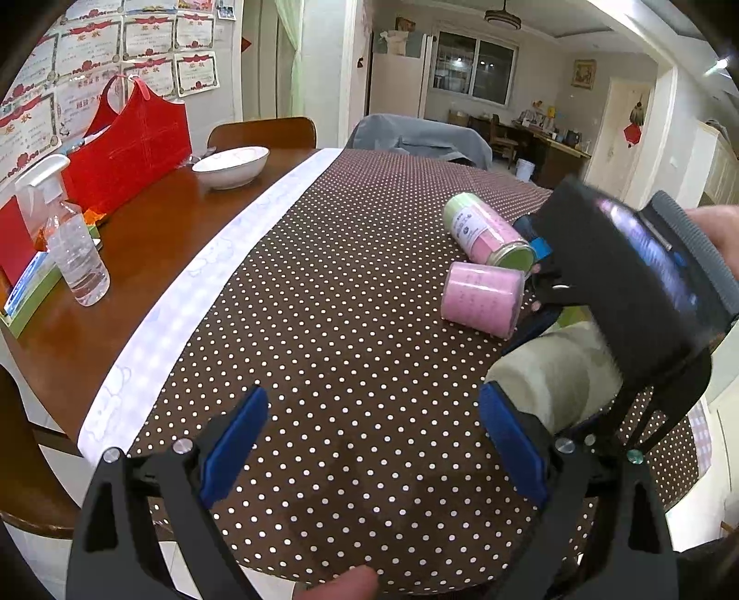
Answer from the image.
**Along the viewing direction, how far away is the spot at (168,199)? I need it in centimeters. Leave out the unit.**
46.4

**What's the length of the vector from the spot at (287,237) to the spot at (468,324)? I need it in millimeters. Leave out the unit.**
247

